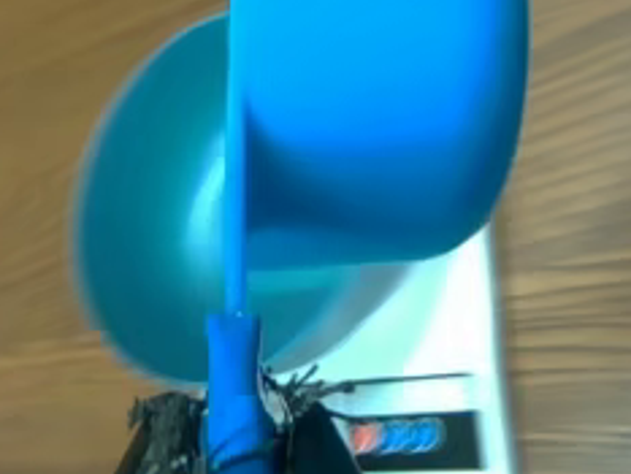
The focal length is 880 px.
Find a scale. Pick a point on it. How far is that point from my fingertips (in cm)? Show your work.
Where the fingertips would meet: pixel (263, 443), depth ~ 9.5 cm
Scale: pixel (426, 432), depth ~ 37.3 cm
Forward = object depth - fingertip depth = 37.3 - 9.5 = 27.8 cm
Right of the fingertips ~ 6.9 cm
Down from the fingertips ~ 9.8 cm
Straight-line distance = sqrt(forward**2 + right**2 + down**2) = sqrt(27.8**2 + 6.9**2 + 9.8**2) = 30.3 cm
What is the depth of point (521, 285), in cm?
39.1
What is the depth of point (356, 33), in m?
0.103
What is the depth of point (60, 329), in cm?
54.9
